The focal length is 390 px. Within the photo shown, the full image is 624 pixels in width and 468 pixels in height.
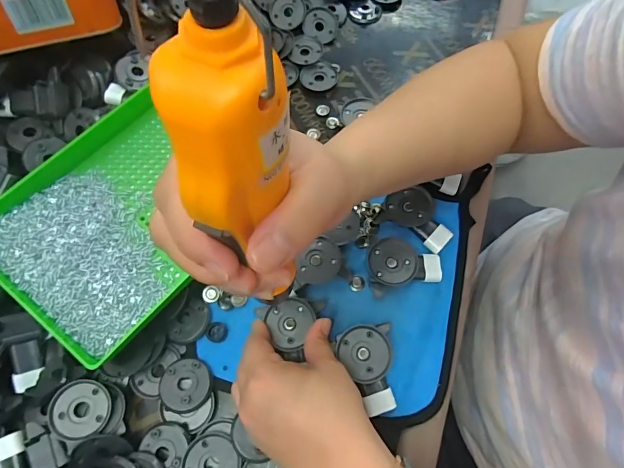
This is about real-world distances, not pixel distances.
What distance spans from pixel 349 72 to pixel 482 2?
0.679ft

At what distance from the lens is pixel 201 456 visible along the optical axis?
29.6 centimetres

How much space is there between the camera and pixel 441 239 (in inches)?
13.73

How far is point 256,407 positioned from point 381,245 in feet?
0.547

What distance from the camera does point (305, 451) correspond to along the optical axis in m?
0.230

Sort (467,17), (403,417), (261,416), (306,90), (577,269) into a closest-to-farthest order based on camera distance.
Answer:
(261,416) < (577,269) < (403,417) < (306,90) < (467,17)

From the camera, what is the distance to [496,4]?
494 millimetres

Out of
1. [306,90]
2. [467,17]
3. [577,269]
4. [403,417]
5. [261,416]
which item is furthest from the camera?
[467,17]

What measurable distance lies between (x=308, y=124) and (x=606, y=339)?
32.2 cm

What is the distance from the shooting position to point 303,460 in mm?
232

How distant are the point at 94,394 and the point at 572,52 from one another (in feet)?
1.354

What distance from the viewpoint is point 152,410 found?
0.324m

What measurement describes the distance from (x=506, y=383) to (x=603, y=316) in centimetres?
12.8

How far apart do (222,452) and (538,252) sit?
315 millimetres

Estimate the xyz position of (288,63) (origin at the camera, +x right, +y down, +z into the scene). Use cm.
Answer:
(-2.6, -19.6, 45.3)

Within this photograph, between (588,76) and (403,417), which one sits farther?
(403,417)

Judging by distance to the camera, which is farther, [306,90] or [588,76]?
[306,90]

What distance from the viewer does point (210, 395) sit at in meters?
0.314

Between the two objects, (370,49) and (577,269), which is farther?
(370,49)

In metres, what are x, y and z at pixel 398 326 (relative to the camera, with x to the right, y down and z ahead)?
(0.074, 0.078, 0.334)

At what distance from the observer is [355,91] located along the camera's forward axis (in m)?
0.442

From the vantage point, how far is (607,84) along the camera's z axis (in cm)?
23.2

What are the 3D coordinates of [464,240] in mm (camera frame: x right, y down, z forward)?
(136, 6, 351)
